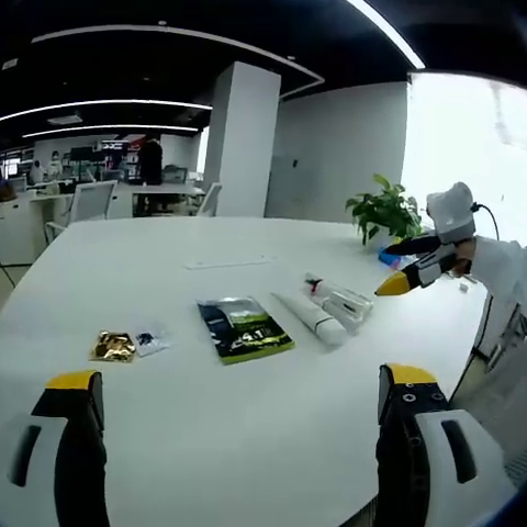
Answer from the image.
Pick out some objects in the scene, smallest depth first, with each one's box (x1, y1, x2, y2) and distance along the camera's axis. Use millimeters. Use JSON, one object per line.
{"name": "gold foil packet", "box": [90, 332, 136, 362], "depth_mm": 283}
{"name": "small white packet", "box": [133, 323, 171, 357], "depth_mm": 317}
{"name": "white tube", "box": [272, 292, 348, 346], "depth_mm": 352}
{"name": "white tube", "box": [305, 272, 372, 316], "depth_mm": 475}
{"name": "blue object", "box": [379, 247, 402, 269], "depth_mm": 778}
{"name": "green potted plant", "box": [346, 173, 422, 249], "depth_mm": 854}
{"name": "white office chair", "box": [45, 181, 116, 244], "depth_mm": 1453}
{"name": "white office chair", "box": [197, 183, 223, 217], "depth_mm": 2129}
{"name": "computer monitor", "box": [70, 146, 93, 161], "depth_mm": 3551}
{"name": "computer monitor", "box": [162, 165, 188, 184], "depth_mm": 3670}

